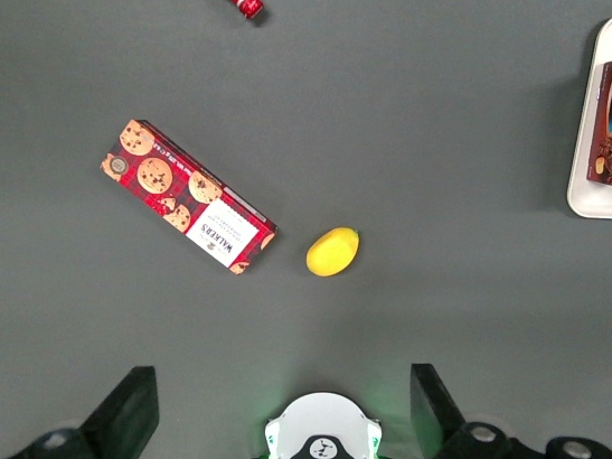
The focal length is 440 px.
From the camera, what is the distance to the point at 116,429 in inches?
4.74

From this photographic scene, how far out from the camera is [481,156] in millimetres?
590

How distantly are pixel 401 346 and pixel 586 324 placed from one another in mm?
283

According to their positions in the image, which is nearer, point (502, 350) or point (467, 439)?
point (467, 439)

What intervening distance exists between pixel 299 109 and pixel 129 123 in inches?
8.62

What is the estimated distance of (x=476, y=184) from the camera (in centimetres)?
60.1

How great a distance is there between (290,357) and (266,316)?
8.0cm

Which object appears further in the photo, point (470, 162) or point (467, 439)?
point (470, 162)

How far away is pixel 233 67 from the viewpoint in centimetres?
56.8

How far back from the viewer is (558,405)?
69.3cm

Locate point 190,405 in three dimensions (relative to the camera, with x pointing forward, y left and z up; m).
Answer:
(0.715, 0.189, -0.290)

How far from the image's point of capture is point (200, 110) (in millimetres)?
584

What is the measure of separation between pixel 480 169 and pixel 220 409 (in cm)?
55.1

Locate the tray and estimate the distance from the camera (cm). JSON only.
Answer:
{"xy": [585, 191], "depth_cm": 59.3}

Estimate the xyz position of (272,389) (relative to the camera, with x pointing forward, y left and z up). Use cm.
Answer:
(70.5, 5.4, -25.8)

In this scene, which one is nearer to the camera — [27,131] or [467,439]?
[467,439]

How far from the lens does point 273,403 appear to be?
710 millimetres

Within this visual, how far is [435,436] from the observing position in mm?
116
